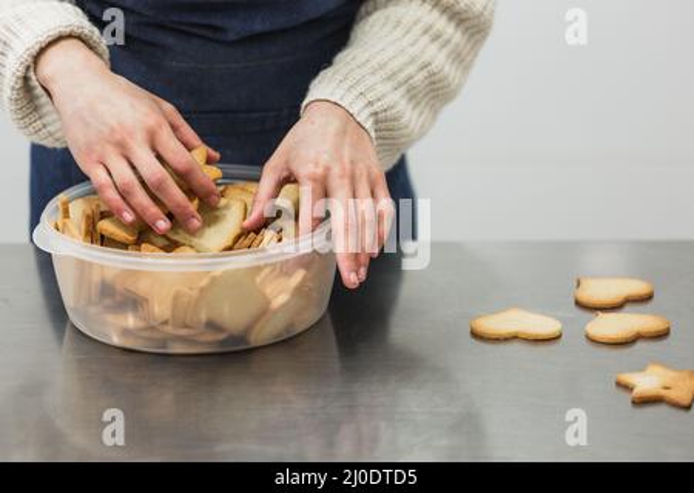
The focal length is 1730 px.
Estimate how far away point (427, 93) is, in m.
1.62
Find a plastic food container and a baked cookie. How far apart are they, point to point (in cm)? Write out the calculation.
Plastic food container: at (192, 288), depth: about 132.5 cm
Baked cookie: at (515, 325), depth: about 140.9 cm
Offset across the image: about 25.8 cm
Depth offset = 140.9 - 132.5 = 8.4 cm
Straight-line distance = sqrt(offset across the image^2 + depth offset^2) = sqrt(25.8^2 + 8.4^2) = 27.1 cm
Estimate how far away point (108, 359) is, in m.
1.37
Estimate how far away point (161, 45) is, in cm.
162.8
